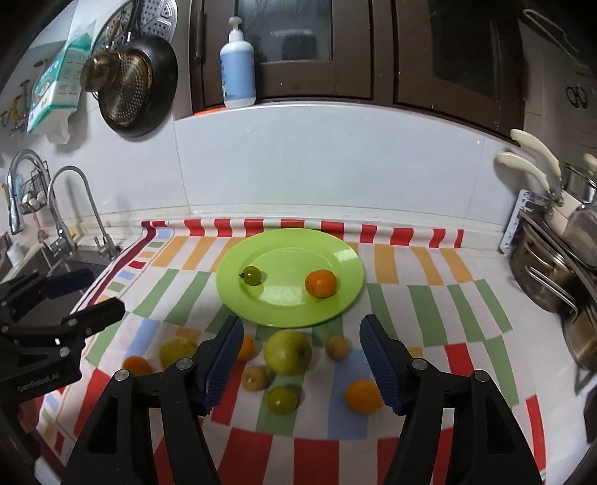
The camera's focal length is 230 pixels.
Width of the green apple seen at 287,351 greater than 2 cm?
yes
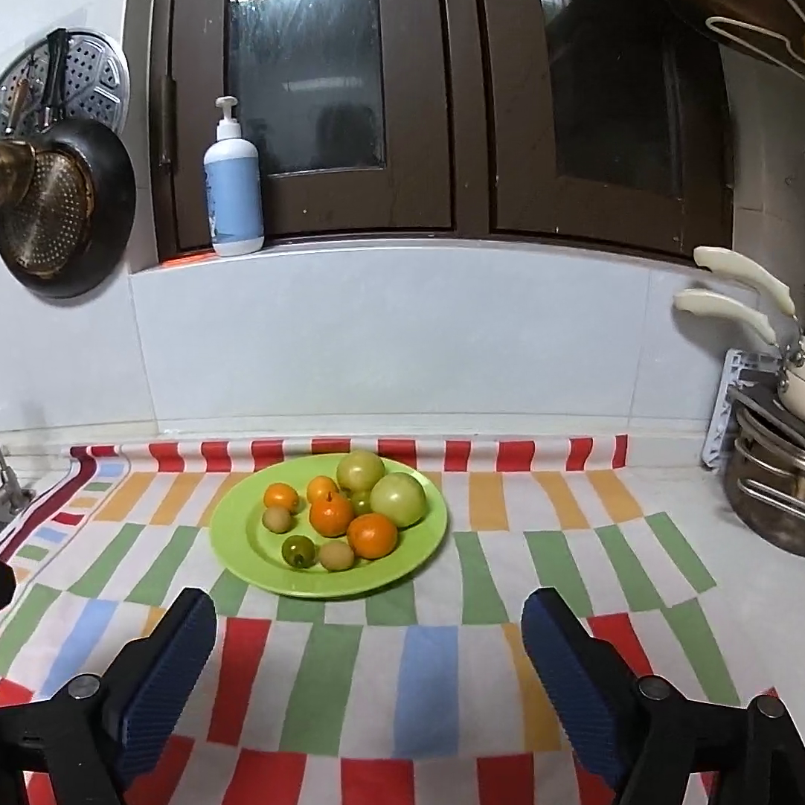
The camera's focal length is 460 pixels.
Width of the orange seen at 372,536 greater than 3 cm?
yes
